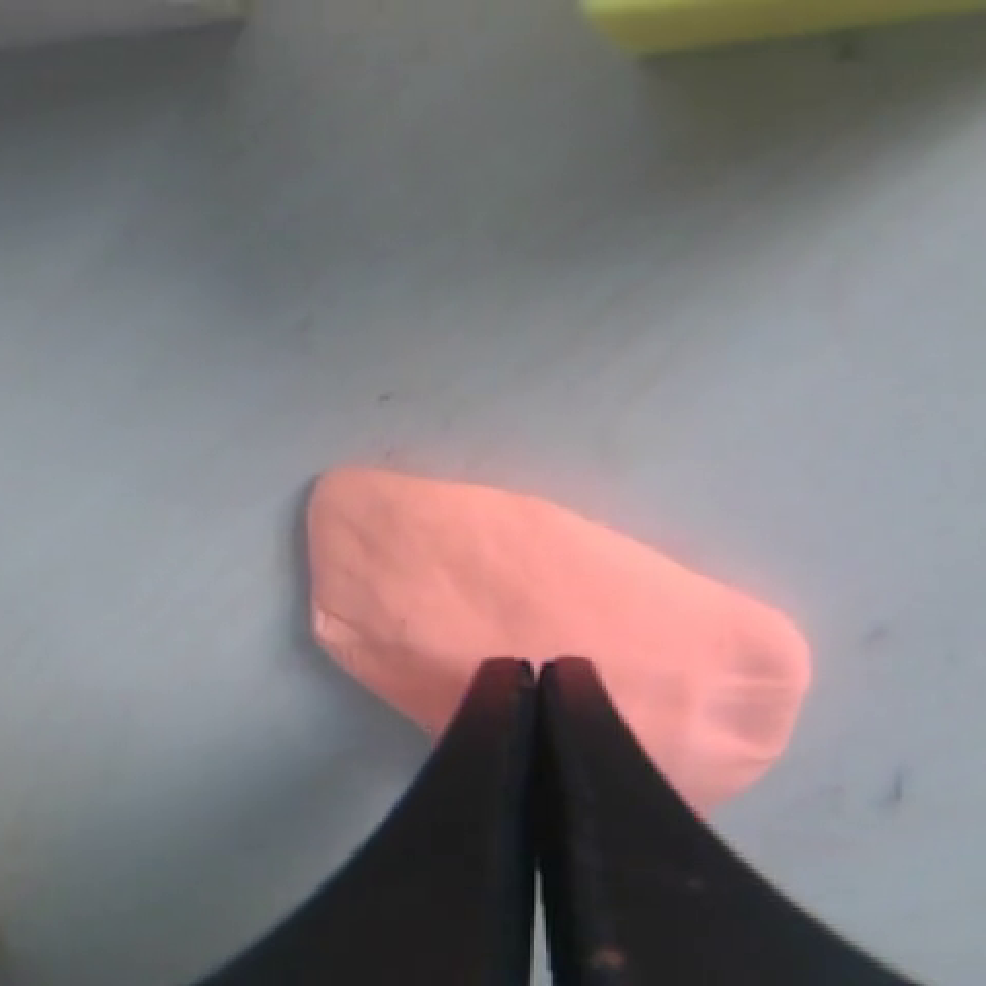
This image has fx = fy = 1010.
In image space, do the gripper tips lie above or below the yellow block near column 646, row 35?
below
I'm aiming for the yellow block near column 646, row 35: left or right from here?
right
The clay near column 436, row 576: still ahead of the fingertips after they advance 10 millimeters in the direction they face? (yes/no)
yes
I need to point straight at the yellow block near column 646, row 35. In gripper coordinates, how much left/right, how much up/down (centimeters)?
right 1.2, up 7.7
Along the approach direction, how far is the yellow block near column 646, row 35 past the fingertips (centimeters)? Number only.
2.3
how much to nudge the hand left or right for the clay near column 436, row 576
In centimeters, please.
left 1.4
